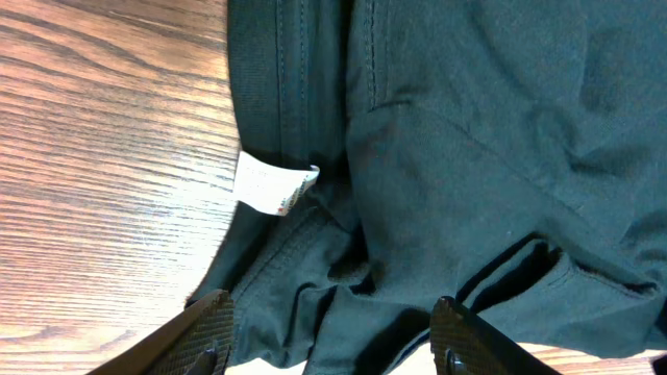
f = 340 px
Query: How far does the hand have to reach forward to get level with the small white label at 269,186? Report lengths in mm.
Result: approx. 62 mm
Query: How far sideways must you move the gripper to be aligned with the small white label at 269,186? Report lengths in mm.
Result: 27 mm to the left
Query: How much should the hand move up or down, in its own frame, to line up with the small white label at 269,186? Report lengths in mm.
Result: 8 mm up
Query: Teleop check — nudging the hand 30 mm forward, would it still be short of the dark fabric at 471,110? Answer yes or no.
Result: yes
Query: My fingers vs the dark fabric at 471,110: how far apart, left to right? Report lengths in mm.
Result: 58 mm to the right
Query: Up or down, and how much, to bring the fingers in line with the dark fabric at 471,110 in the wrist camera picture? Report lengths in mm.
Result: 39 mm up
